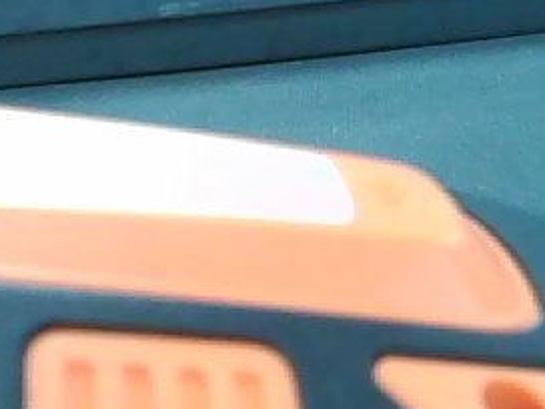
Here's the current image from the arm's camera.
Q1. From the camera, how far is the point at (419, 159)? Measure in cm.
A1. 53.6

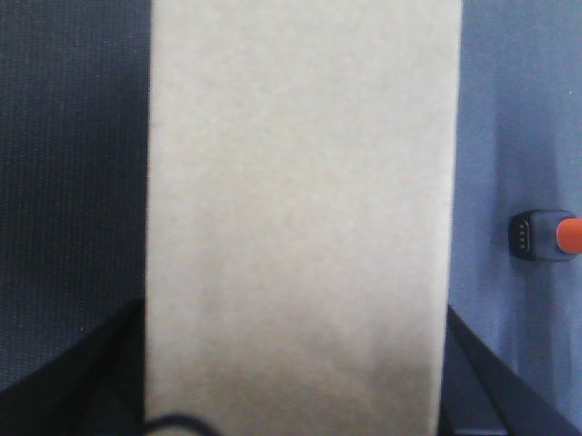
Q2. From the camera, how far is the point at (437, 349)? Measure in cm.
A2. 7.0

